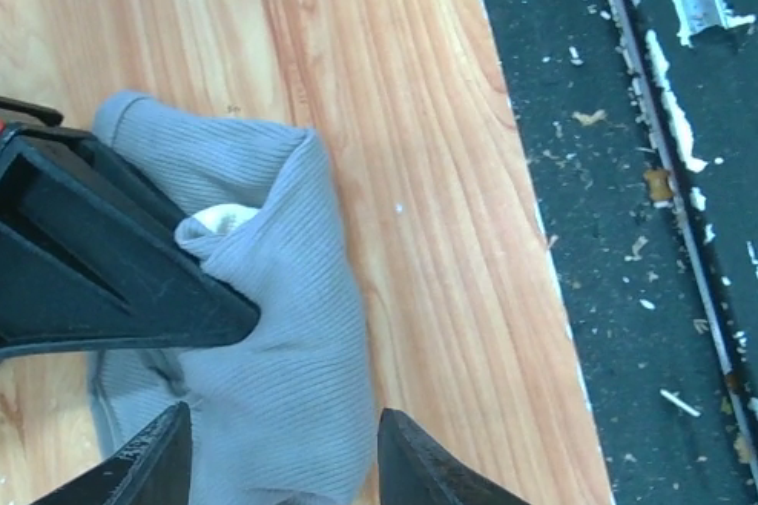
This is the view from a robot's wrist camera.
[INFO] distance, fingertips to the cloth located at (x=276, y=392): 4 cm
